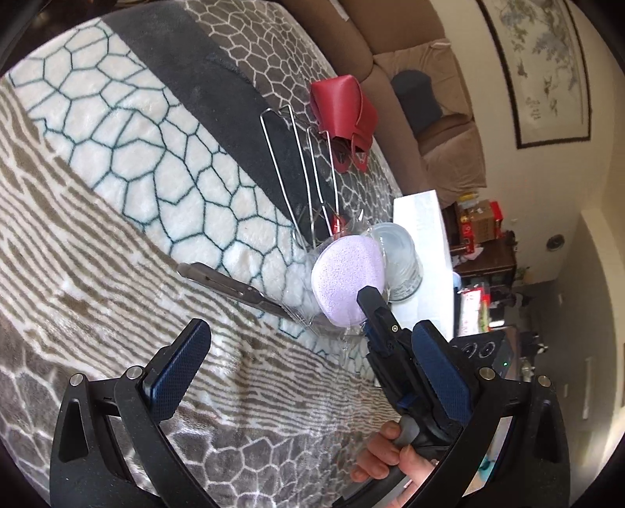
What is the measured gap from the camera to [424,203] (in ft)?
1.49

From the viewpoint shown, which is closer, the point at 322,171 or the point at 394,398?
the point at 394,398

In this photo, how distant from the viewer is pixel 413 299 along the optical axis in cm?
34.6

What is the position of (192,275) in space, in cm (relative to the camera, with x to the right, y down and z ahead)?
(-7.2, 1.4, 13.4)

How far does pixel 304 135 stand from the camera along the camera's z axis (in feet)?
0.86

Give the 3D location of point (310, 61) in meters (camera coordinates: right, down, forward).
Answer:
(0.000, -0.318, 0.310)

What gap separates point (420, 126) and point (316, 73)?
42.55 inches

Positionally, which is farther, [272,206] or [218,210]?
[272,206]

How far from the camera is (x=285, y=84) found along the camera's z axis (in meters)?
0.24

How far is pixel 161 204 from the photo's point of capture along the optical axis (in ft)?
0.40

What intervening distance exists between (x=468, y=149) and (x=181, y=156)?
68.39 inches

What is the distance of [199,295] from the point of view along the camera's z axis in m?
0.14

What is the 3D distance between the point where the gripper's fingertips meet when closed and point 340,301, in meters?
0.06

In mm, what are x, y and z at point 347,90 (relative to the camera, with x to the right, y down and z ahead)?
(45, -195, 242)

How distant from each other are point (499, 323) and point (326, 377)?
3537 millimetres

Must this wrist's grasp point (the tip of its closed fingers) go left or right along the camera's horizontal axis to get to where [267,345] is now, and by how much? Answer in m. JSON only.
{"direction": "left", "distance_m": 0.033}

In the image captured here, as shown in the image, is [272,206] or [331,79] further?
[331,79]

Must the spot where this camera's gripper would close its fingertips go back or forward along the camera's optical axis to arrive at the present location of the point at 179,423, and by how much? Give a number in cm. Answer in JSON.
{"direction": "back", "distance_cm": 2.8}

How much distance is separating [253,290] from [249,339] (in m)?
0.04

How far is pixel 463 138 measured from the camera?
1.23m

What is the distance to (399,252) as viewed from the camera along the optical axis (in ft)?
0.88

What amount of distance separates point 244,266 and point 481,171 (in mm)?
1894

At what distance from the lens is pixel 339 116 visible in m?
0.26

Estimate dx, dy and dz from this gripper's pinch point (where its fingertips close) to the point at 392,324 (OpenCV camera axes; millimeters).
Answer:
(61, 19, 35)

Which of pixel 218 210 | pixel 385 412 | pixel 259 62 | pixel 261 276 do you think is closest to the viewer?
pixel 218 210

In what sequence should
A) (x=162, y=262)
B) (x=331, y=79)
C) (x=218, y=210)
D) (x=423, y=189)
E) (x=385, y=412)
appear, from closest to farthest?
1. (x=162, y=262)
2. (x=218, y=210)
3. (x=331, y=79)
4. (x=385, y=412)
5. (x=423, y=189)

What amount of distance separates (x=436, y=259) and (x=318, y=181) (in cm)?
23.7
